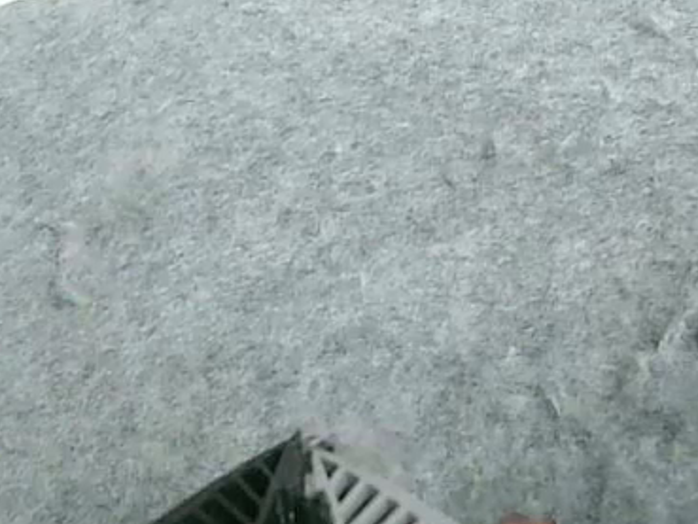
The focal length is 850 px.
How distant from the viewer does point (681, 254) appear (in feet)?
0.756

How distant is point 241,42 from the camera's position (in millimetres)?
357

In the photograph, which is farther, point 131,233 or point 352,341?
point 131,233

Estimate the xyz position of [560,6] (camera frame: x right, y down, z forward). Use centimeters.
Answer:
(7.8, -9.4, 32.3)

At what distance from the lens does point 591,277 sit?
0.760 ft

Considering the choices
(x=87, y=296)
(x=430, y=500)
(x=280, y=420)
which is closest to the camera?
(x=430, y=500)

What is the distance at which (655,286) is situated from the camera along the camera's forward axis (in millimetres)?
225

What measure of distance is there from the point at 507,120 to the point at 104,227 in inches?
5.55

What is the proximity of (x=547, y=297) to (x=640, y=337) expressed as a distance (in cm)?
2.7

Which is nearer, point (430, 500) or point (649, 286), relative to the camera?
point (430, 500)

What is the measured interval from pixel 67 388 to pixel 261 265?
6.8cm

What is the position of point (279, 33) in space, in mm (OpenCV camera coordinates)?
(-28, -93, 355)

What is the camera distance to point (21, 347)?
265 mm

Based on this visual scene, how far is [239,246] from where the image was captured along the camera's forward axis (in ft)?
0.896

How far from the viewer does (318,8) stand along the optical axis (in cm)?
36.1

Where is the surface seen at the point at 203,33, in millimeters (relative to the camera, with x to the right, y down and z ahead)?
(-62, -96, 369)

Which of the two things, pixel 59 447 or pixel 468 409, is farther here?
pixel 59 447

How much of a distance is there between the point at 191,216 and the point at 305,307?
0.209ft

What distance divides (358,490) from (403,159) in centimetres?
18.1

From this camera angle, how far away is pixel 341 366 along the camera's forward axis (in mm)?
230

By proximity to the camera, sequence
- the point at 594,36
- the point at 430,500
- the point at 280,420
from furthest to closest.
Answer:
the point at 594,36 > the point at 280,420 > the point at 430,500

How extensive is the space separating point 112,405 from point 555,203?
14.1cm

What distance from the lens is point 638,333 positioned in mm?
216
